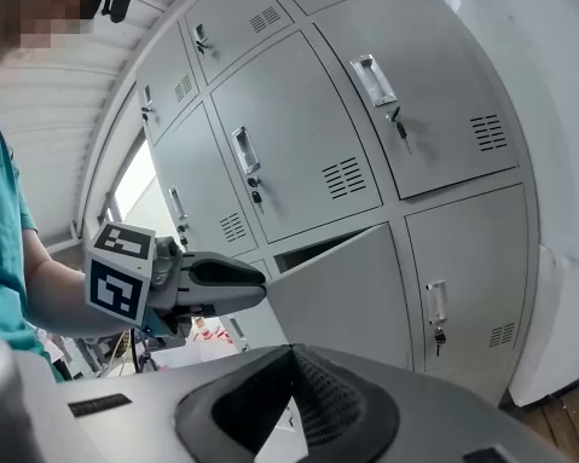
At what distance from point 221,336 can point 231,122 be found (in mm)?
1187

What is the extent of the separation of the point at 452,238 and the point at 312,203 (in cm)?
28.1

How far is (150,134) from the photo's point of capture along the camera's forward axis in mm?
528

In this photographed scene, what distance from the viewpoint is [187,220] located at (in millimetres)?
526

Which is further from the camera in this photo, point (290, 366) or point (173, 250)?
point (173, 250)

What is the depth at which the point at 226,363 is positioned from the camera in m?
0.07

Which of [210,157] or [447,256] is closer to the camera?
[447,256]

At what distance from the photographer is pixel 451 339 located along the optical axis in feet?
0.96

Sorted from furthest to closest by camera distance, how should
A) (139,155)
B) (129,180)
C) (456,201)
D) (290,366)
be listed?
(129,180) → (139,155) → (456,201) → (290,366)

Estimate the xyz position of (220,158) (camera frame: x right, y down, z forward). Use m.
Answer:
(-0.170, -0.183, 0.433)

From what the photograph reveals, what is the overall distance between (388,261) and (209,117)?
0.53m

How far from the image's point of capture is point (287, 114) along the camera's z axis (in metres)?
0.35

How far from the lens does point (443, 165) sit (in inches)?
10.06

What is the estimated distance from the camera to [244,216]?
441 millimetres

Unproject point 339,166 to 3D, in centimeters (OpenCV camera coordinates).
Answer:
(9.2, -12.5, 33.4)

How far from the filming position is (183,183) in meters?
0.50

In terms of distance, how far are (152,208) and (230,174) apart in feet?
6.77

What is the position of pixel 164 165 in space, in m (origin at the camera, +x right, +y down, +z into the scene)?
(-0.400, -0.225, 0.522)

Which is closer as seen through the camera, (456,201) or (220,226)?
(456,201)

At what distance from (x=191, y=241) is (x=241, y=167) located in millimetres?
292

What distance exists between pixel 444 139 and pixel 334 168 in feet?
0.68

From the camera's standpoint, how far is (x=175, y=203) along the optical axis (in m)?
0.53

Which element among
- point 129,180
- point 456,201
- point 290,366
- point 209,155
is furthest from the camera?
point 129,180
